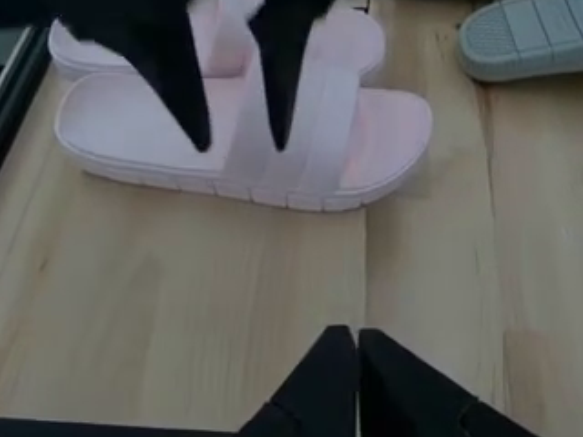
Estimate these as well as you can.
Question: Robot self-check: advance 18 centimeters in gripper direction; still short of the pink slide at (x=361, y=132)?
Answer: Yes

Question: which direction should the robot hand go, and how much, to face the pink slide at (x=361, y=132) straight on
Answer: Right 2.8 centimeters / up 0.0 centimeters

